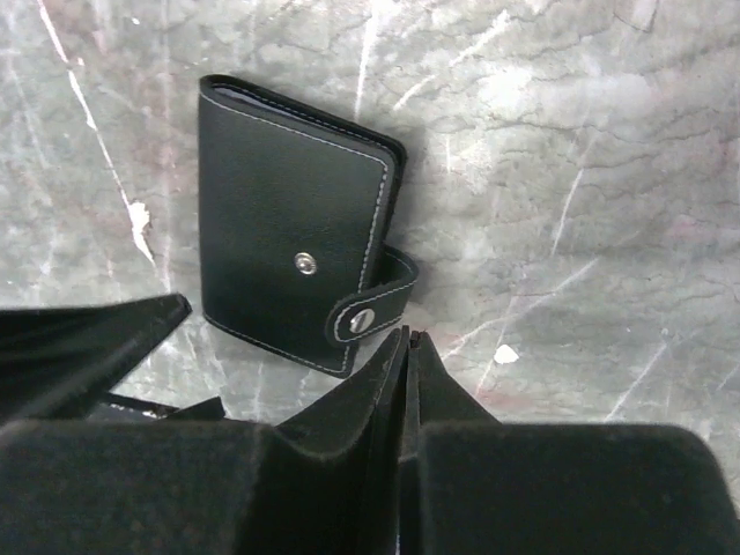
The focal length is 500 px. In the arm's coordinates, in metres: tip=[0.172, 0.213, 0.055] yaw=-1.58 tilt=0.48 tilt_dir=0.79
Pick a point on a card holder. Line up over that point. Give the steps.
Card holder: at (308, 282)
Where the gripper would land: (456, 265)
Error right in the image ≈ -0.052 m
Error up in the image ≈ -0.006 m
Image right, in the arm's axes = (cos(yaw), sin(yaw)) = (cos(-1.58), sin(-1.58)) = (-0.009, -1.000)
Image up, in the arm's axes = (-sin(yaw), cos(yaw)) = (1.000, -0.009)
Move = error right · image right + error up · image up = -0.052 · (-0.009, -1.000) + (-0.006) · (1.000, -0.009) = (-0.006, 0.052) m
Goal = tip + move = (0.172, 0.213) + (-0.006, 0.052) = (0.166, 0.265) m
Length of the move = √((-0.006)² + 0.052²) = 0.052 m
Lined up to begin with (within 0.02 m)? 0.052 ≥ 0.02, so no
